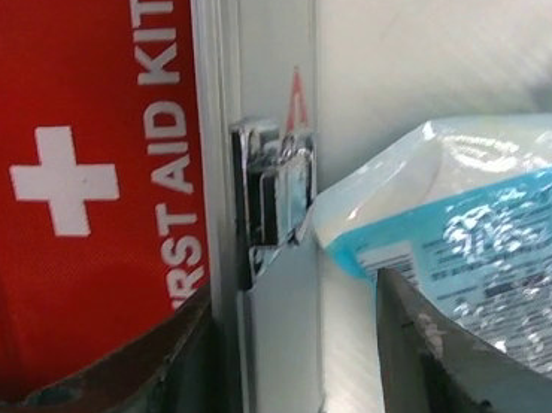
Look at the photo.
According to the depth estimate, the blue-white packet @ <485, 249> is twenty centimetres from the camera.
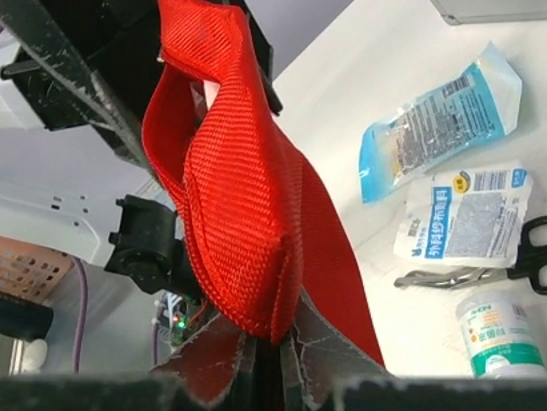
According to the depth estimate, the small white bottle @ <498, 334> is thirty-four centimetres from the camera.
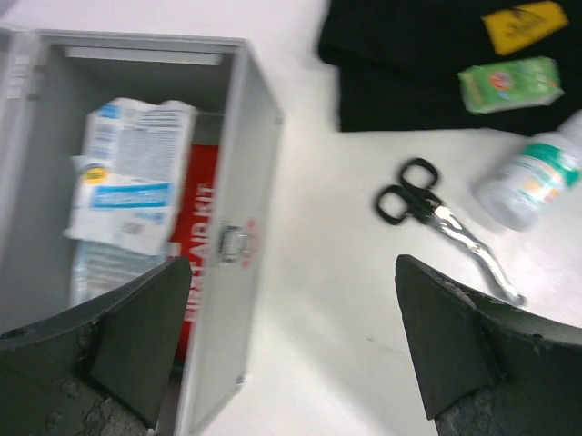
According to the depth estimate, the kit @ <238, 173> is twenty-three centimetres from the camera.
